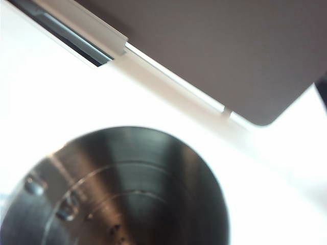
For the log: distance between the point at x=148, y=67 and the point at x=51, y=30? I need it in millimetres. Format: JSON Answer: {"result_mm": 253}
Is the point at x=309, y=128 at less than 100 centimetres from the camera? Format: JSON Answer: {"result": true}
